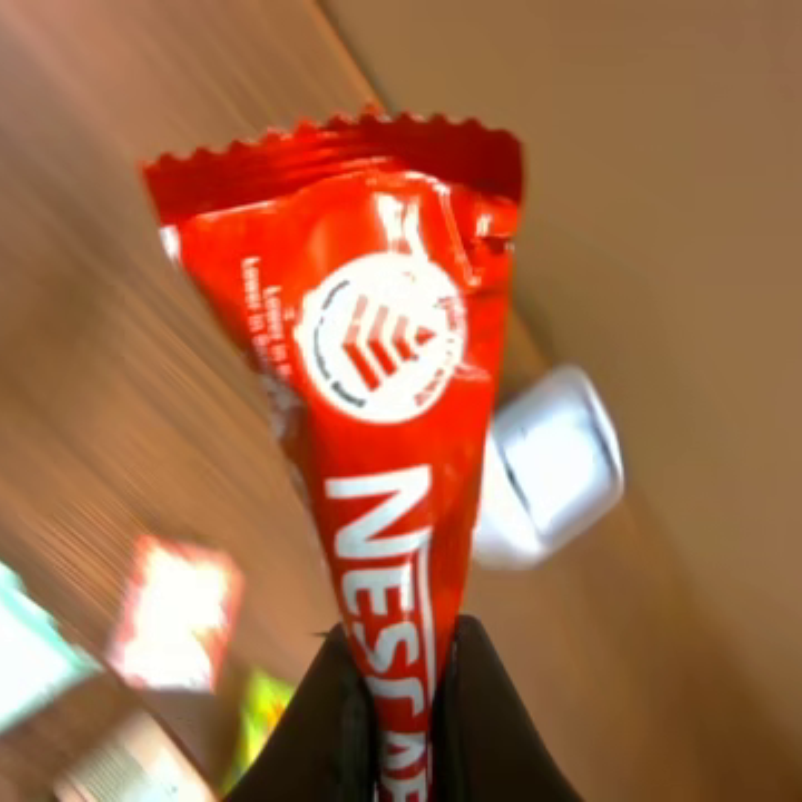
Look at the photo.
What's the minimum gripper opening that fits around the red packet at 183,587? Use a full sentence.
The span of the red packet at 183,587 from edge to edge is 6.8 cm.
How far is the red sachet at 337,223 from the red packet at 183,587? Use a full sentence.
Going straight from the red sachet at 337,223 to the red packet at 183,587 covers 42.6 cm.
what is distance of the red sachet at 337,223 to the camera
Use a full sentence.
The image puts the red sachet at 337,223 at a depth of 6.5 cm.
